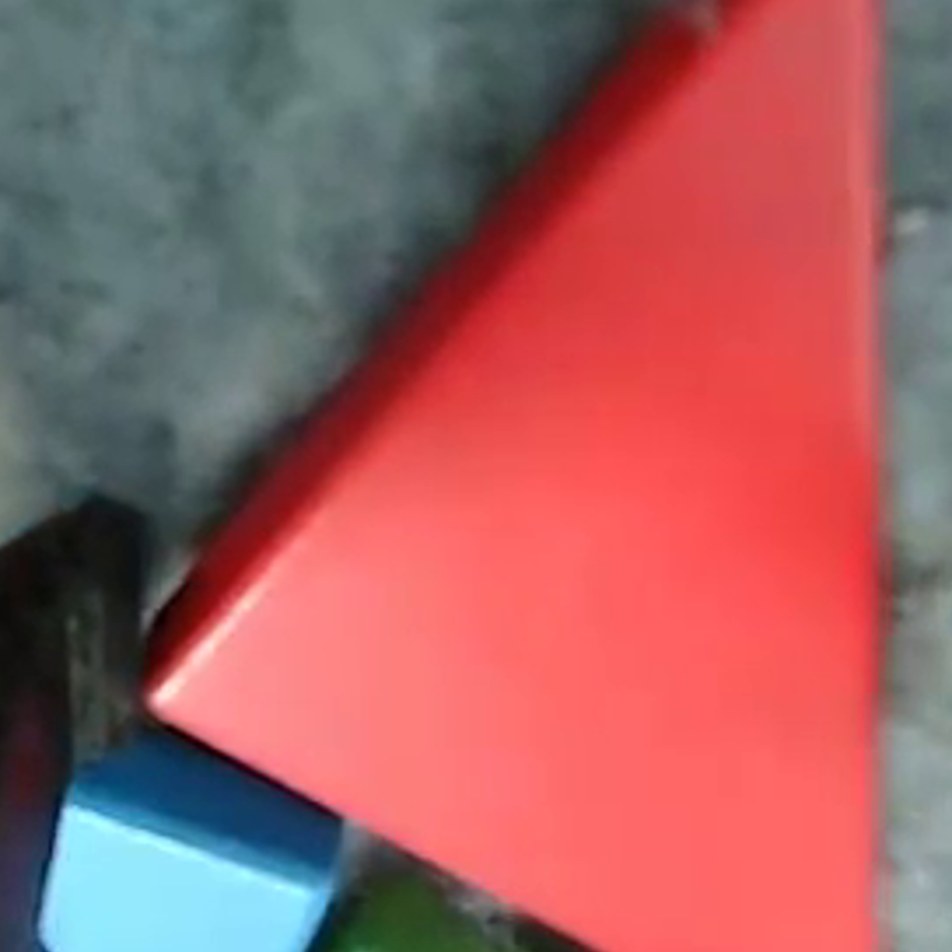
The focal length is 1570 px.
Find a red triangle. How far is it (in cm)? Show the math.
Pixel: (537, 614)
Endpoints: (278, 463), (876, 463)
Apparent size = 876 - 278 = 598 px
Physical size ≈ 3.8 cm
Distance = focal length × physical size / apparent size = 1570 × 3.8 / 598 = 10.0 cm
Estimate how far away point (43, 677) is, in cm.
10.1
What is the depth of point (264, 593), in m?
0.104
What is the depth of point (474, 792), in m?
0.111
